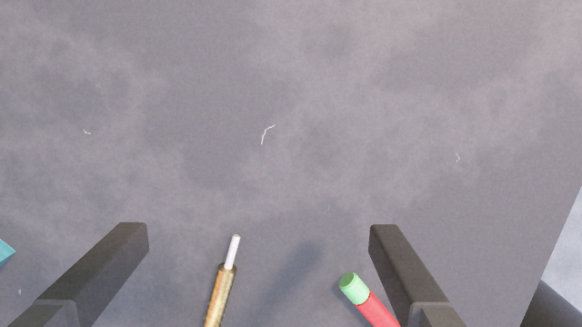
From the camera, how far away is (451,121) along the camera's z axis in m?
0.152

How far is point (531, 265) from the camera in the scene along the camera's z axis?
17.2 centimetres

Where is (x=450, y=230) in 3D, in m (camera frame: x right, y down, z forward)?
(0.078, 0.033, 0.166)

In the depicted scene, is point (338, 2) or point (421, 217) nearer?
point (338, 2)

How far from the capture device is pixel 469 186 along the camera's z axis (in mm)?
160

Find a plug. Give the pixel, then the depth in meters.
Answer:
(222, 287), 0.163 meters

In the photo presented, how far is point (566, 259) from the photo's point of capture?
0.549 m

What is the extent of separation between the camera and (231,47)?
144 millimetres

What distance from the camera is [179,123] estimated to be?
0.152m

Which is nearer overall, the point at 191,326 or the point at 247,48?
the point at 247,48

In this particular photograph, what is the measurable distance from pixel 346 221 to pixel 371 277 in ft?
0.113

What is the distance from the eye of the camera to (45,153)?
155 millimetres

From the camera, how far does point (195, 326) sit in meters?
0.180

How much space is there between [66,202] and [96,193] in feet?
0.051

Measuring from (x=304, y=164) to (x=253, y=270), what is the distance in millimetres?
61

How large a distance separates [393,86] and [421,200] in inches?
2.20

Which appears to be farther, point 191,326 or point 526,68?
point 191,326

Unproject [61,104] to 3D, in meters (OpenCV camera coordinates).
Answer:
(-0.101, -0.026, 0.150)
